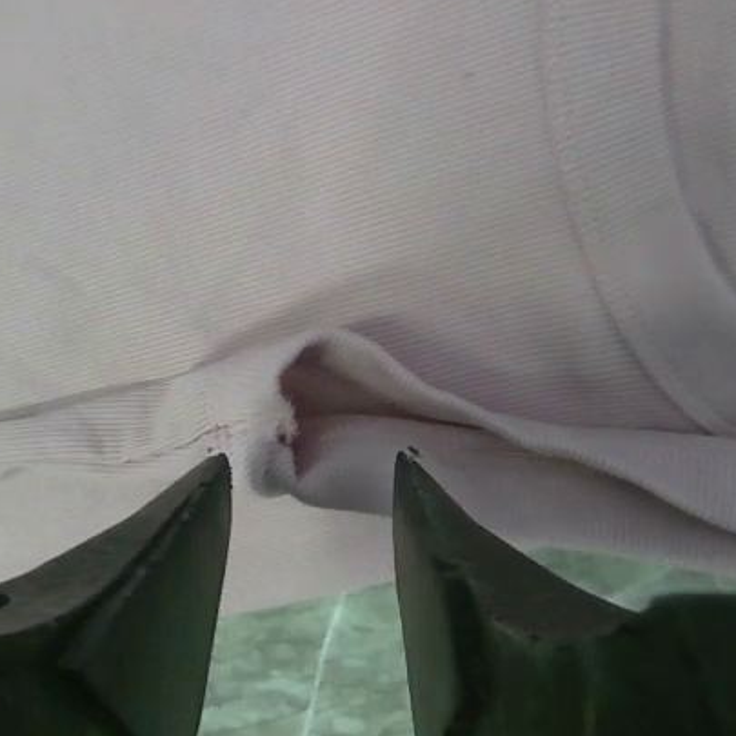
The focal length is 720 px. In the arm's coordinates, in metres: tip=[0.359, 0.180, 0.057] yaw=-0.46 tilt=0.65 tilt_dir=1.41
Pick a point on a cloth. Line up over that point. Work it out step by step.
Cloth: at (544, 222)
Where the gripper would land: (348, 420)
Error right in the picture ≈ 0.045 m
Error up in the picture ≈ 0.050 m
Picture right, in the arm's axes = (cos(yaw), sin(yaw)) = (cos(-0.46), sin(-0.46)) = (0.896, -0.444)
Picture up, in the arm's axes = (-sin(yaw), cos(yaw)) = (0.444, 0.896)
Move = error right × picture right + error up × picture up = 0.045 × (0.896, -0.444) + 0.050 × (0.444, 0.896) = (0.063, 0.025) m
New position = tip + move = (0.359, 0.180) + (0.063, 0.025) = (0.422, 0.205) m
Distance to move = √(0.063² + 0.025²) = 0.068 m
Already lined up (within 0.02 m)? 0.068 ≥ 0.02, so no
